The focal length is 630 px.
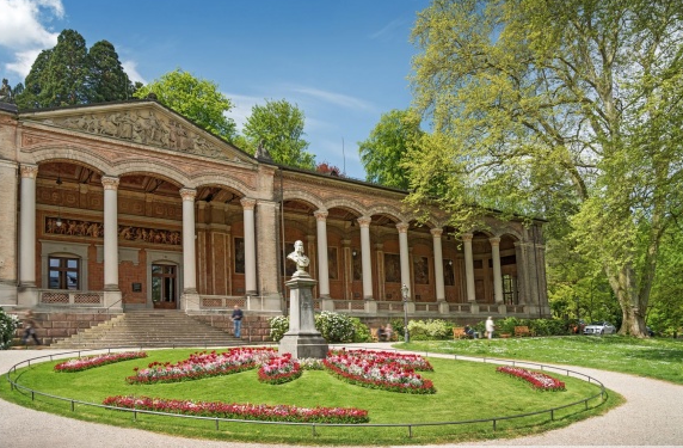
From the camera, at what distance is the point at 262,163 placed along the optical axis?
32.7m

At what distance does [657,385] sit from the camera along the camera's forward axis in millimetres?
16053

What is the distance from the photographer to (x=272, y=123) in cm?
5332

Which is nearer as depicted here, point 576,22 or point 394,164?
point 576,22

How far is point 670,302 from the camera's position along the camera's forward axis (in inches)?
1712

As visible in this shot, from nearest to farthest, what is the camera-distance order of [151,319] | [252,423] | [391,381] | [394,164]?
[252,423] → [391,381] → [151,319] → [394,164]

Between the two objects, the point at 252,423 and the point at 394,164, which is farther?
the point at 394,164

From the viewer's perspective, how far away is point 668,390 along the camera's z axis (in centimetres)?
1522

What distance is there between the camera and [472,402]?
497 inches

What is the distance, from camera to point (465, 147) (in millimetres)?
32326

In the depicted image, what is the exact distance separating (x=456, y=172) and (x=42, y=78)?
139 ft

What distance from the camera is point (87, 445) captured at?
8.70 meters

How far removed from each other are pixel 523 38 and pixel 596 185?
1141cm

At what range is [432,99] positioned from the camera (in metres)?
34.8

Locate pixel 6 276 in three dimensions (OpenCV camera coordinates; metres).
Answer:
(-12.62, 1.98, 23.70)

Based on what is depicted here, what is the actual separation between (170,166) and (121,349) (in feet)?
35.6

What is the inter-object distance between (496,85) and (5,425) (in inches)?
1026

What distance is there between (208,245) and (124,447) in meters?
26.8

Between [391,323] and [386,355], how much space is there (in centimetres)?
1628

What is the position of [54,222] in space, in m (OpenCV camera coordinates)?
(-13.64, -0.06, 29.90)

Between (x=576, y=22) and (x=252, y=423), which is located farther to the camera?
(x=576, y=22)

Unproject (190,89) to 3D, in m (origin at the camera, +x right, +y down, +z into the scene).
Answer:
(-11.73, -10.48, 49.06)

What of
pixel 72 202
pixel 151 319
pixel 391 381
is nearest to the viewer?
pixel 391 381
